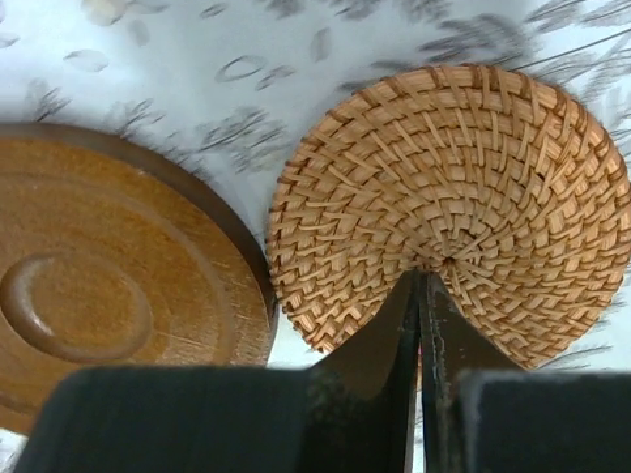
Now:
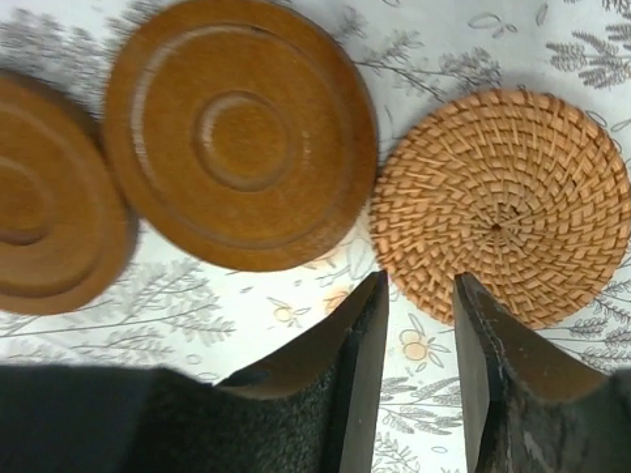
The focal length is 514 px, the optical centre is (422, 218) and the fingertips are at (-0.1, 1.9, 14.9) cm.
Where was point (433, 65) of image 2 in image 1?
[189, 140]
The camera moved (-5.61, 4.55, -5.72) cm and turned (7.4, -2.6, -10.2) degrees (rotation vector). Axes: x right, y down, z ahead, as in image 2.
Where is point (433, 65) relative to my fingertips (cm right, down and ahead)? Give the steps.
Same point in image 1: (189, 140)
Lens distortion: small
Without the rotation = (189, 140) rotated by (-7.4, 2.6, 10.2) degrees = (231, 171)
Disparity in x = 231 - 433 = -202 px
Pixels from centre = 231 - 422 = -191 px
Depth = (focal length * move right - pixels from centre * move ahead) / disparity = (514 * (-5.61) - (-191) * (-5.72)) / (-202) = (-2883.54 - 1092.52) / (-202) = -3976.06 / (-202) = 19.7 cm
Right of the camera = (x - centre x) * depth / focal length = (433 - 422) * 19.7 / 514 = 0.4 cm
Down from the camera = (y - centre y) * depth / focal length = (65 - 218) * 19.7 / 514 = -5.9 cm
Offset = (right, down, depth) - fingertips = (0.4, -5.9, 19.7) - (-0.1, 1.9, 14.9) = (0.5, -7.8, 4.8) cm
If I closed now, would that point be between the fingertips? no
